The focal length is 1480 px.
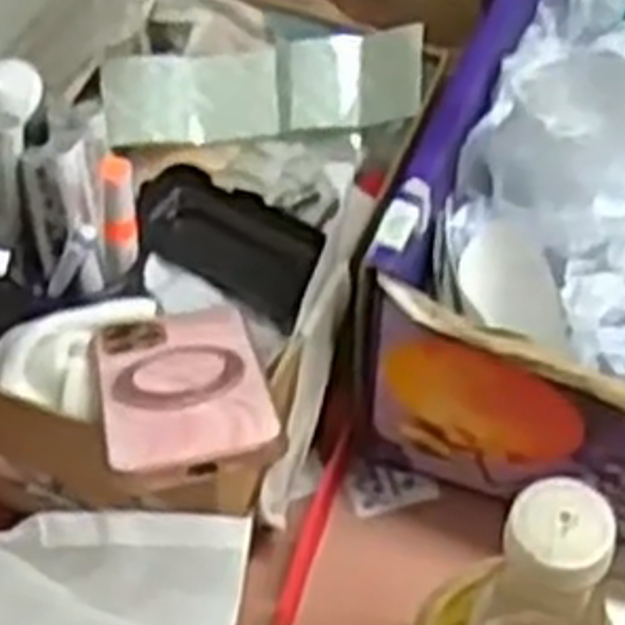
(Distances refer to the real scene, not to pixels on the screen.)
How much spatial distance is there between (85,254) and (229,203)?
11.8 centimetres

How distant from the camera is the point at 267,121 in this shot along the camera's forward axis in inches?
32.76

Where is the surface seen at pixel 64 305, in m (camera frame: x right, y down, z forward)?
(-0.118, -0.004, 0.713)

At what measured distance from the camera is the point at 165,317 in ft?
2.350

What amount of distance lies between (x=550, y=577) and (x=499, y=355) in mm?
130

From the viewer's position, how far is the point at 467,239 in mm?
716

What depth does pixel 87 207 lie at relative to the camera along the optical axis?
702mm

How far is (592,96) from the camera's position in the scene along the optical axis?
0.659 metres

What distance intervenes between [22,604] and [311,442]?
191mm

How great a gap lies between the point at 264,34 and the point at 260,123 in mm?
52

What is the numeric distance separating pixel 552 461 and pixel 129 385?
0.667 feet

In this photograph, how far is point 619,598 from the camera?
0.717 m

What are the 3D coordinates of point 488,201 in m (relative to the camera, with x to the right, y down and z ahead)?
(0.088, -0.055, 0.736)

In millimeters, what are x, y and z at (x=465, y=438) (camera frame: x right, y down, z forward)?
(75, 61, 717)

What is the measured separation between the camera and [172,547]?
596 millimetres

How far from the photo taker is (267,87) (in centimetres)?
83.4

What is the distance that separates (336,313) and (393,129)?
0.518 feet

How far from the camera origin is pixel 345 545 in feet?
2.467
